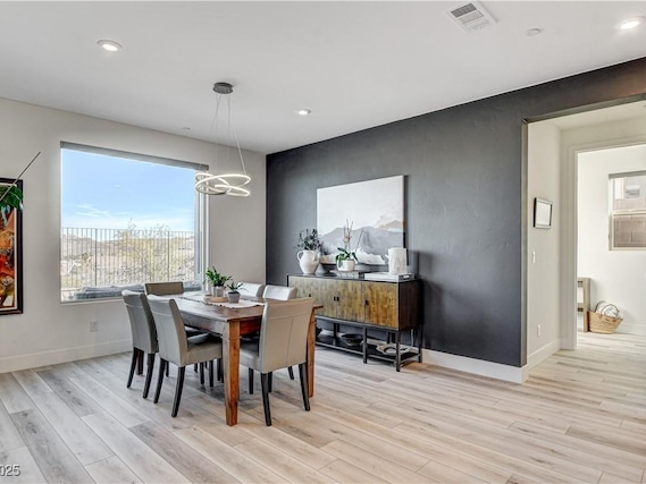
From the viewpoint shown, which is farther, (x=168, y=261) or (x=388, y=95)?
(x=168, y=261)

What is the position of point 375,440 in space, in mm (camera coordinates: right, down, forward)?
(339, 1289, 2701)

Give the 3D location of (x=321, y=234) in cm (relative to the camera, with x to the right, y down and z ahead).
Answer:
(-2, -11, 567)

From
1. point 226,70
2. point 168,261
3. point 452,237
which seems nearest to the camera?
point 226,70

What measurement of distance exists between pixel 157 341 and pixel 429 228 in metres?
2.93

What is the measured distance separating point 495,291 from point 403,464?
2144mm

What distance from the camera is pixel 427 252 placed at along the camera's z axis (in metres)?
4.53

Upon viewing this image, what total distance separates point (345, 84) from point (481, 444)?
3.03m

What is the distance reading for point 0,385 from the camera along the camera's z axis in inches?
143

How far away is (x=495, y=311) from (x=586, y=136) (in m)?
2.60

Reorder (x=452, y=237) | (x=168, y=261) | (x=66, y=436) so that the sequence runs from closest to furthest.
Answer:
(x=66, y=436) < (x=452, y=237) < (x=168, y=261)

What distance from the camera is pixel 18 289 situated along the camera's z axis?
4.12 m

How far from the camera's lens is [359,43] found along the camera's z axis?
9.79ft

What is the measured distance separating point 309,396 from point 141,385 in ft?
5.01

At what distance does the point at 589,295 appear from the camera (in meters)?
6.38

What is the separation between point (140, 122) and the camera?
16.0 ft

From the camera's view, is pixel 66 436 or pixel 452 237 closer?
pixel 66 436

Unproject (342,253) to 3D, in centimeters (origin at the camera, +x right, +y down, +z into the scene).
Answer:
(24, 14, 523)

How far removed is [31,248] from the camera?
4241mm

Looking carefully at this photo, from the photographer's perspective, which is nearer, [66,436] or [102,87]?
[66,436]

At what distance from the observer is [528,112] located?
150 inches

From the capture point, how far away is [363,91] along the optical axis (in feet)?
12.8

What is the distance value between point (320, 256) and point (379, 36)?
320 centimetres
